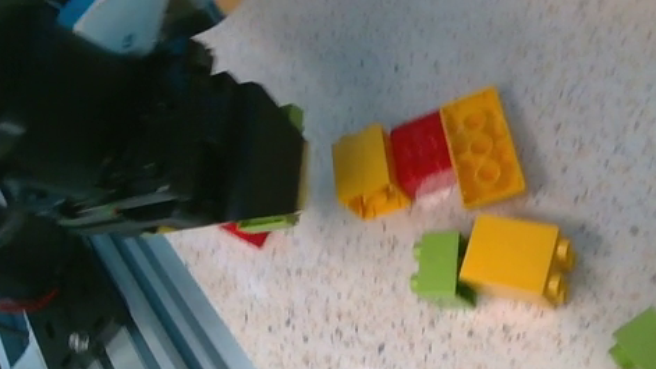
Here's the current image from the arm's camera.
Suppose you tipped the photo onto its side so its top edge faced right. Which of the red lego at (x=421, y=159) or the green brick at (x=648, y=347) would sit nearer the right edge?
the red lego

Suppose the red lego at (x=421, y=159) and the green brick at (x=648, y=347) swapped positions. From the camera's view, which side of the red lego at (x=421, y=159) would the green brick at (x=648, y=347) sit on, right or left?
left

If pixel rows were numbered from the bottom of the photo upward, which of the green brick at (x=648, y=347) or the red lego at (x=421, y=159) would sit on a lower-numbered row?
the green brick

